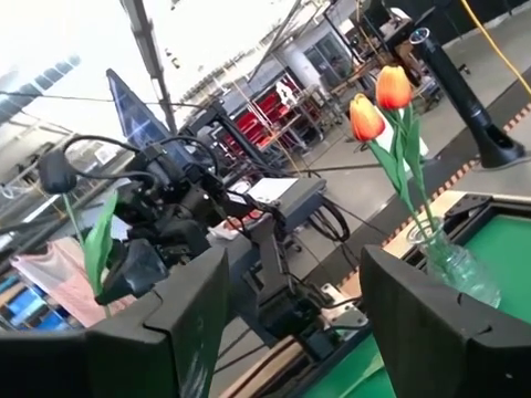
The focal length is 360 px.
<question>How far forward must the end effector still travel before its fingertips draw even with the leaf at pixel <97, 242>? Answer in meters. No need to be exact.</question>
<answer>roughly 0.23 meters</answer>
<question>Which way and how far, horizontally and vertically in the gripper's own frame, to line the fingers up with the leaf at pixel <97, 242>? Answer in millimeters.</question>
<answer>left 177 millimeters, down 110 millimeters</answer>
